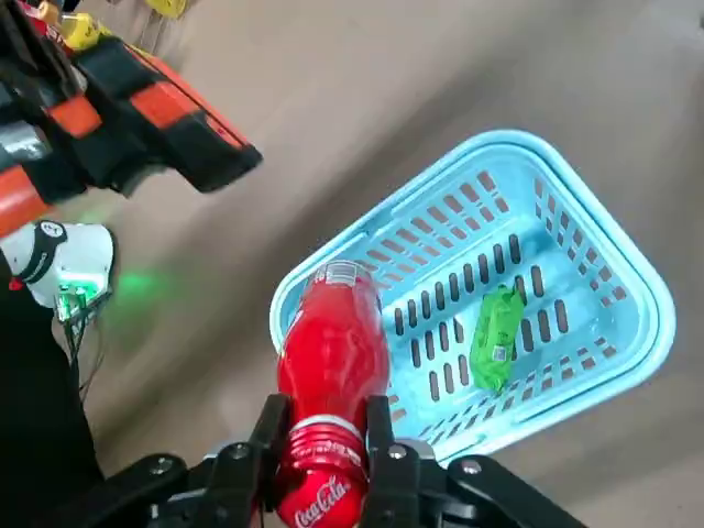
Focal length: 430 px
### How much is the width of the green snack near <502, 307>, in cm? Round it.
4 cm

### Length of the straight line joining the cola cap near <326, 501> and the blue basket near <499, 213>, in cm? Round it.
45 cm

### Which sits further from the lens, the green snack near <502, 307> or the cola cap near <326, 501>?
the green snack

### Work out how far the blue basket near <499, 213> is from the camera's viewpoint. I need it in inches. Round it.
20 in

